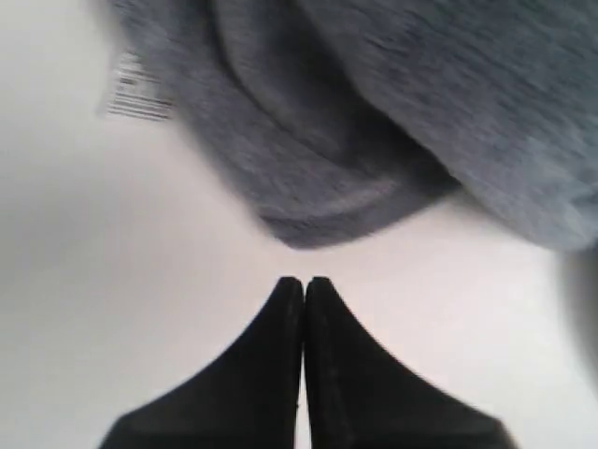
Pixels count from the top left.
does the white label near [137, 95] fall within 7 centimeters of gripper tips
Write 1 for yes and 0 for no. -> 0
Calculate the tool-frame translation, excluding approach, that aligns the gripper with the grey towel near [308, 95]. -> 0.3 centimeters right, then 5.3 centimeters up
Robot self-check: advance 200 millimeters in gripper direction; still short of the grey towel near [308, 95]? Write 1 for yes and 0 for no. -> 0
